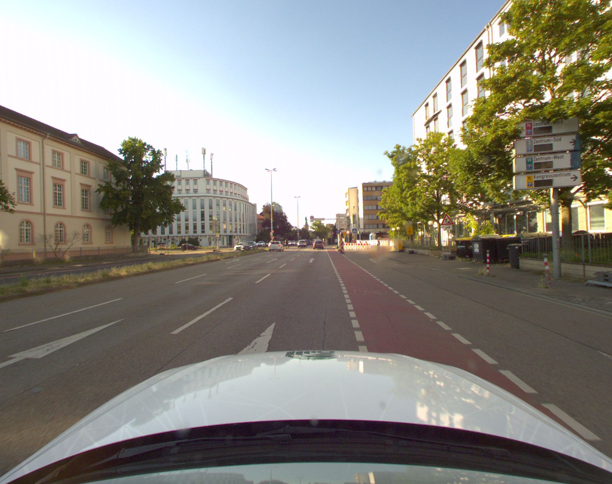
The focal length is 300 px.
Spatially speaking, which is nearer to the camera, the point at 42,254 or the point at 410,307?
the point at 410,307

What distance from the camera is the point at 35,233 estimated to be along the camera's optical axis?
95.8 feet

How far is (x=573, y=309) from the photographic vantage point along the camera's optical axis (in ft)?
20.4

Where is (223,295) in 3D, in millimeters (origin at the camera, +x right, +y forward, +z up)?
(-2287, 8390, -1470)

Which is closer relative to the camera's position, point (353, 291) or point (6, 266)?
point (353, 291)

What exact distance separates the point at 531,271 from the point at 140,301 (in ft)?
45.1

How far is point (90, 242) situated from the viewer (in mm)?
35938

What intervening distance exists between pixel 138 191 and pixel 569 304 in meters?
42.0

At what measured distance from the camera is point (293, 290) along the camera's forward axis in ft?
30.3

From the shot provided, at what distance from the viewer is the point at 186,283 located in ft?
36.5

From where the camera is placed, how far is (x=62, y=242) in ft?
106

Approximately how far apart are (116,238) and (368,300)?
139ft

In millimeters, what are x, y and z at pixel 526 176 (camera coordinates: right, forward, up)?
(7286, 9929, 2134)

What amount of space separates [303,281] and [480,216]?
2236 cm

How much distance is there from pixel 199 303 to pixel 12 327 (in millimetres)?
3318

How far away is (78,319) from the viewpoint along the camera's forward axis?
6142 mm

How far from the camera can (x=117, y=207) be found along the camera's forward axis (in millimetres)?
35996

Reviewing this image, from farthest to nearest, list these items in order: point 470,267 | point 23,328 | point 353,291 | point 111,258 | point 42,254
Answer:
1. point 111,258
2. point 42,254
3. point 470,267
4. point 353,291
5. point 23,328

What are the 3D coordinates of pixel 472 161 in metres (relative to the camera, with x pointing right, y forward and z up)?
(6.38, 11.46, 3.04)

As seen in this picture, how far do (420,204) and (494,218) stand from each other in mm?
5171

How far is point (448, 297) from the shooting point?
7.81m

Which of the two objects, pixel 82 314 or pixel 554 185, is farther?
pixel 554 185

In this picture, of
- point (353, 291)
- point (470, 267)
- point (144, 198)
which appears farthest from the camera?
point (144, 198)
